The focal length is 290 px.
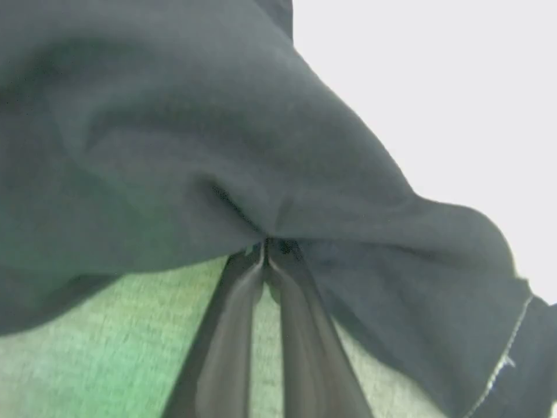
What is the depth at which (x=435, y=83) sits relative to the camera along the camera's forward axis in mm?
127

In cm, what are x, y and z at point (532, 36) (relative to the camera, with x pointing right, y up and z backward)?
(12.6, 8.5, -14.3)

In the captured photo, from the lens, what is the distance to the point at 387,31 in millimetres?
124

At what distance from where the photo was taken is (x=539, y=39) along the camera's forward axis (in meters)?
0.144

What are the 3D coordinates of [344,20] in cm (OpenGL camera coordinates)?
(2.8, 8.0, -12.1)

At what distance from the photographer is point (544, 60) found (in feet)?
0.463

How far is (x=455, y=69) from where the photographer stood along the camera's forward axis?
0.129m

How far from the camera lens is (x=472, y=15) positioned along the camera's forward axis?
136 millimetres

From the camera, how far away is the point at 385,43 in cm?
12.3

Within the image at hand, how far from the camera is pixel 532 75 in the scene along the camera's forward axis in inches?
5.41

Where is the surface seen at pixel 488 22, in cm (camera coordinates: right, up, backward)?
(10.0, 8.9, -13.8)

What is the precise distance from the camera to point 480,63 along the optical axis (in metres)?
0.132

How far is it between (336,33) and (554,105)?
10.9 centimetres
